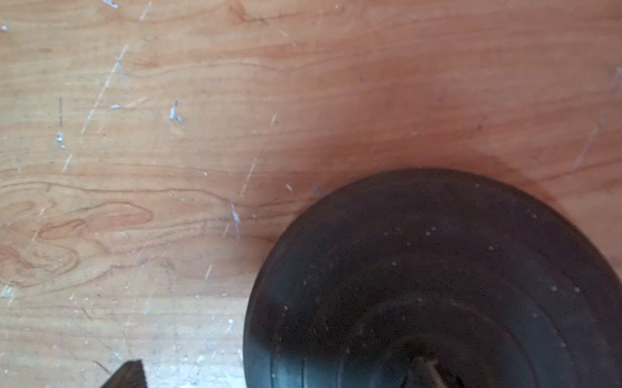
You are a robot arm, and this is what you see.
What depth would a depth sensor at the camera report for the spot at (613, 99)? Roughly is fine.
112 mm.
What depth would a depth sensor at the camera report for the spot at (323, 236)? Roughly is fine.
112 mm.
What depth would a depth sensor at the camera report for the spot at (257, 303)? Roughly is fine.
117 mm.
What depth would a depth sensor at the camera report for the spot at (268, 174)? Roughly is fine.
126 mm.
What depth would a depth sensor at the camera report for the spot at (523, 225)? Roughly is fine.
104 mm.
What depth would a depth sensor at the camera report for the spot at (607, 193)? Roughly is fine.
114 mm.
